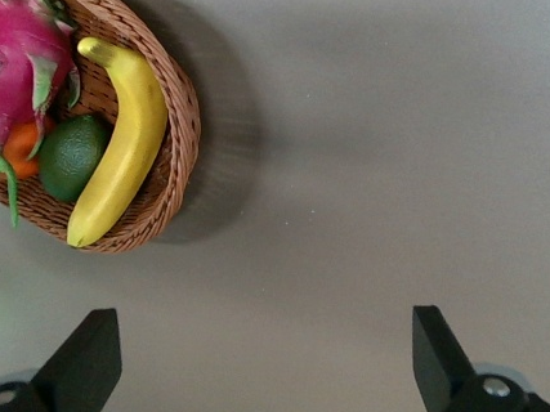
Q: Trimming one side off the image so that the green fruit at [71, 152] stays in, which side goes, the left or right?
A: Right.
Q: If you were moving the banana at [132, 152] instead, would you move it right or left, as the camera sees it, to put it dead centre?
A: Right.
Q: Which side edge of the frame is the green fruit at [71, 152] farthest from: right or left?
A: Right.
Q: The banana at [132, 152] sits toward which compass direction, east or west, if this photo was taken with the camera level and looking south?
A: East.
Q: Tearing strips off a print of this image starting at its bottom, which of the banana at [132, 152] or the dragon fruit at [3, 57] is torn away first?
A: The banana.
